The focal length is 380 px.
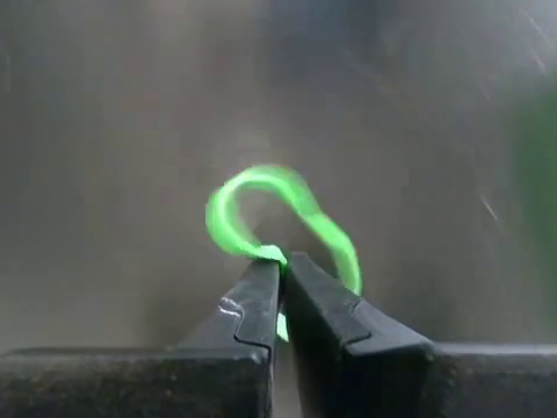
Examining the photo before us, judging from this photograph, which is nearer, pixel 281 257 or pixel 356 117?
pixel 281 257

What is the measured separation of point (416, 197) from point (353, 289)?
4.1 cm

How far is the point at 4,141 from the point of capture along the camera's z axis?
0.15m

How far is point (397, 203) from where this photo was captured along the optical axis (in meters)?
0.14

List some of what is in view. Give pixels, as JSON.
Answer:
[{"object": "green band", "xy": [275, 221]}]

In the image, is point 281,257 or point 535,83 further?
point 535,83

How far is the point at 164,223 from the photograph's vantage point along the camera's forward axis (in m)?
0.14

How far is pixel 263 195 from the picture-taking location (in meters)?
0.14

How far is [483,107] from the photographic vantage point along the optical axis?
0.15 m

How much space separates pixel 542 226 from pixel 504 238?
0.55 inches

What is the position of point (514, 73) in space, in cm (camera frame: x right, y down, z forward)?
(9.0, -5.2, 14.9)

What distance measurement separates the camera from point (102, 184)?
14.4 centimetres

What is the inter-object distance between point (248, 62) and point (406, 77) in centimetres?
6.3

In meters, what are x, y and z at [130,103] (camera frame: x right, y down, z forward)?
(-0.061, -0.043, 0.151)

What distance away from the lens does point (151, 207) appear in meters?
0.14

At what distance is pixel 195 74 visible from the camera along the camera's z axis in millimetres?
153

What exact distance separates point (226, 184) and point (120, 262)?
0.05 meters

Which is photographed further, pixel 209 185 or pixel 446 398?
pixel 209 185
